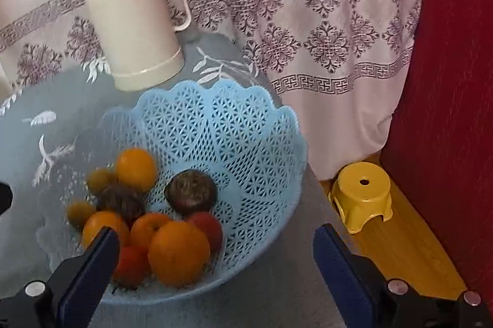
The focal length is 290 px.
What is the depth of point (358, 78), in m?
0.802
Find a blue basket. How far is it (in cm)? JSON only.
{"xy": [228, 130], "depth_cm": 26.9}
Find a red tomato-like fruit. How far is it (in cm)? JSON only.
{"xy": [212, 227], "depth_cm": 19.0}
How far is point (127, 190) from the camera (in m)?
0.222
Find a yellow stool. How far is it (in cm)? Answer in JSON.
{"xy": [361, 192], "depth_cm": 87.9}
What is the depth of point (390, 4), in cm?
63.6
